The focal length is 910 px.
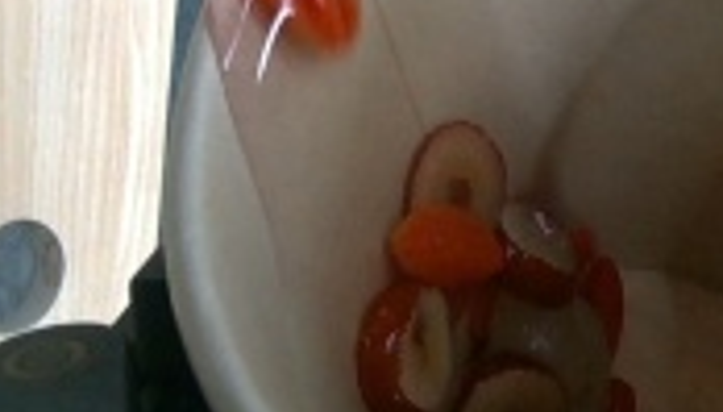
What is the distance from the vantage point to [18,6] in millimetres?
414

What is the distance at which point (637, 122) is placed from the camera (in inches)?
5.48

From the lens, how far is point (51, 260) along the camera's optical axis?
0.448 meters

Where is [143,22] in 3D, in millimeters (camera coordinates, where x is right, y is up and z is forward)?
(-107, 93, 477)

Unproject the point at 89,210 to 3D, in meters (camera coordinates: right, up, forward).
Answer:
(-0.125, 0.000, 0.463)

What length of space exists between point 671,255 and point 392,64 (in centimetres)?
7.8

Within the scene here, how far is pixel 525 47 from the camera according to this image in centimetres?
12.4

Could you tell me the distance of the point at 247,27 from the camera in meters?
0.084

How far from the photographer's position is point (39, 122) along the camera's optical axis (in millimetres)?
432

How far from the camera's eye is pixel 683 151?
5.54 inches

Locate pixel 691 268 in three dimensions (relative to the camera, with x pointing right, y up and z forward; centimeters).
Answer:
(6.0, -1.2, 15.7)

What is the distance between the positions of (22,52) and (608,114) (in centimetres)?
33.9

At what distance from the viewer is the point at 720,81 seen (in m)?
0.124

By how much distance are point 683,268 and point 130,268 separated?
1.225 ft

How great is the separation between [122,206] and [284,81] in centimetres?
40.7

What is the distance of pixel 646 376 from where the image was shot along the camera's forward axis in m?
0.143
